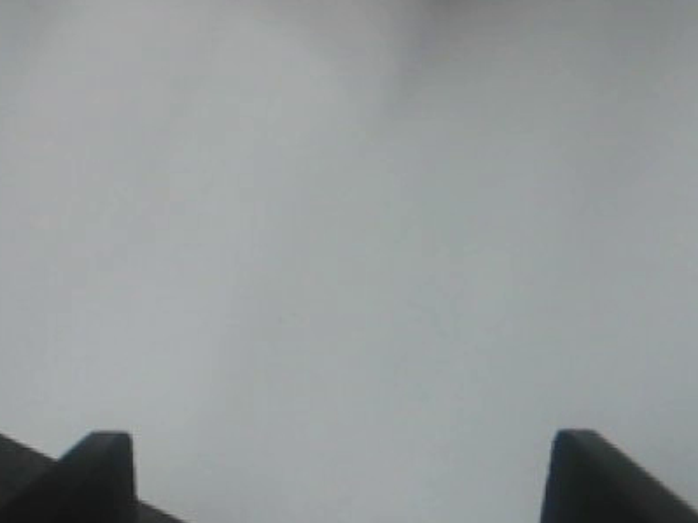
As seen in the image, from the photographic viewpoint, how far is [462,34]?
14.85 inches

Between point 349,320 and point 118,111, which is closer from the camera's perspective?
point 349,320

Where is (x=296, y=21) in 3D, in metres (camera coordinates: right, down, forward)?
(-0.024, -0.110, 0.402)

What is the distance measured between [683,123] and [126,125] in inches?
9.56

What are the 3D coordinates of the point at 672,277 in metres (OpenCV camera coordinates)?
(0.118, 0.006, 0.322)

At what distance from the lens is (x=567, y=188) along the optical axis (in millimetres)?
343

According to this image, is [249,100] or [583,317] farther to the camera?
[249,100]

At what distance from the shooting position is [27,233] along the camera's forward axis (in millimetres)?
406

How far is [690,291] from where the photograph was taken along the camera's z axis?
319mm

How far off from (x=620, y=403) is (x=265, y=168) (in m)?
0.175

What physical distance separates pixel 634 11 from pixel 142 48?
0.224m

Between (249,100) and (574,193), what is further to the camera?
(249,100)

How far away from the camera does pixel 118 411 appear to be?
366 mm

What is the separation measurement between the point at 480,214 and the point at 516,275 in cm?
3.0

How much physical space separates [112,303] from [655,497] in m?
0.314

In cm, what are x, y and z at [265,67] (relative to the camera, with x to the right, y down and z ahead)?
(-3.8, -8.8, 39.9)

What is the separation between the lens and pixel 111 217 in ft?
1.298

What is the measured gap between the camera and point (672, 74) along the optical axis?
34.7 cm

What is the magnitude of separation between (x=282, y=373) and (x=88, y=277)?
0.344 ft

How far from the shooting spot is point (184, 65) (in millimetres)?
412

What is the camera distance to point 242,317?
36.2 cm
